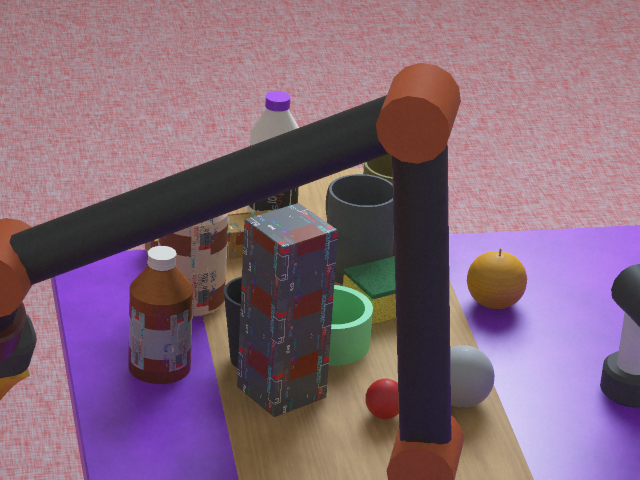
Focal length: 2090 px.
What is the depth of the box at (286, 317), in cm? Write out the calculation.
Real span ≈ 22.3 cm
Endpoints: (282, 413), (292, 205)
Apparent span = sqrt((292 - 282)^2 + (413 - 205)^2) = 208 px
Distance = focal length * real span / apparent span = 2090 * 22.3 / 208 = 224.1 cm
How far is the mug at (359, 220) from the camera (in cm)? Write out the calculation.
Real span ≈ 11.1 cm
Endpoints: (358, 174), (361, 264)
Apparent span = sqrt((361 - 358)^2 + (264 - 174)^2) = 90 px
Distance = focal length * real span / apparent span = 2090 * 11.1 / 90 = 257.8 cm
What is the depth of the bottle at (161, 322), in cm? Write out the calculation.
Real span ≈ 15.2 cm
Endpoints: (161, 246), (161, 383)
Apparent span = 383 - 246 = 137 px
Distance = focal length * real span / apparent span = 2090 * 15.2 / 137 = 231.9 cm
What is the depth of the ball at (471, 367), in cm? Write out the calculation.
Real span ≈ 6.2 cm
Endpoints: (471, 346), (473, 405)
Apparent span = sqrt((473 - 471)^2 + (405 - 346)^2) = 59 px
Distance = focal length * real span / apparent span = 2090 * 6.2 / 59 = 219.6 cm
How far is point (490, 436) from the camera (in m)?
2.198
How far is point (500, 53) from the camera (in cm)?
472.6
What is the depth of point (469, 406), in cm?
222.5
